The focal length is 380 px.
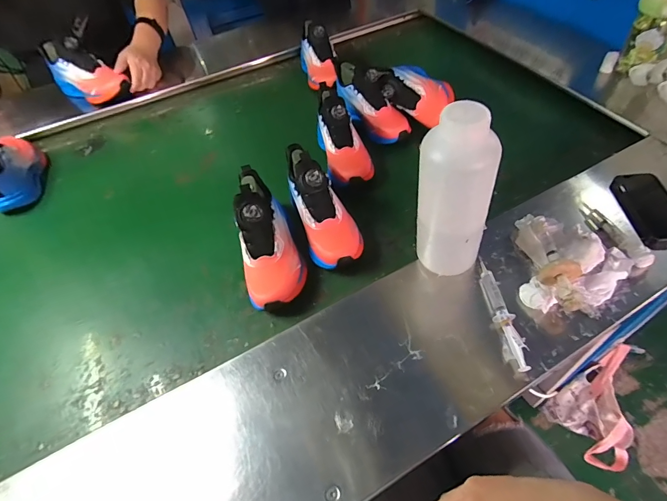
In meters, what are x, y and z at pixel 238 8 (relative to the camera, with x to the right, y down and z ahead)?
(-0.382, -1.003, 1.613)

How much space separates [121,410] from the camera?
54.5 centimetres

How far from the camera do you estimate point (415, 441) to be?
0.43 meters

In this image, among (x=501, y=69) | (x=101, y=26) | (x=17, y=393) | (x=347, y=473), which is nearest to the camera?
(x=347, y=473)

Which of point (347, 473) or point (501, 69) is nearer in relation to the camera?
point (347, 473)

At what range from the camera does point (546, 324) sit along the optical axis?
0.51m

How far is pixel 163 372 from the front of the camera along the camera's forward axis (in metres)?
0.57

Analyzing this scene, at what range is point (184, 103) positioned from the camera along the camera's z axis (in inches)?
40.21

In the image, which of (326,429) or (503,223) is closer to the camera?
(326,429)

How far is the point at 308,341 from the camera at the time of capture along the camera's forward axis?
532 mm

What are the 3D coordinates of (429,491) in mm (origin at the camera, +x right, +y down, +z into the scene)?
(139, 345, 527)

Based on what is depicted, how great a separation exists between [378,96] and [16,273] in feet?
2.50

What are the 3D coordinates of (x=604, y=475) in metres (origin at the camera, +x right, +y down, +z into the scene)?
(0.737, 0.611, 0.949)

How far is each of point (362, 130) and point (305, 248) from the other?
366 mm

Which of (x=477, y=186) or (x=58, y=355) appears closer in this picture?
(x=477, y=186)

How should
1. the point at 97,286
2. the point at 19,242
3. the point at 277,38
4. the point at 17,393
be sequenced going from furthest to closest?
the point at 277,38
the point at 19,242
the point at 97,286
the point at 17,393

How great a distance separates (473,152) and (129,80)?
91.5 centimetres

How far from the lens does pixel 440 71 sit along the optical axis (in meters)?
1.01

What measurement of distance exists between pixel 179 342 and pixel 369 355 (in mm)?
293

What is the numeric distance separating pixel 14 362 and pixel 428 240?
638 millimetres

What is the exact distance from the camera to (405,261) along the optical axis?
2.009 feet

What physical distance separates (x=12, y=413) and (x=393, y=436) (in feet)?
1.70

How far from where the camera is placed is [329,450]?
443mm
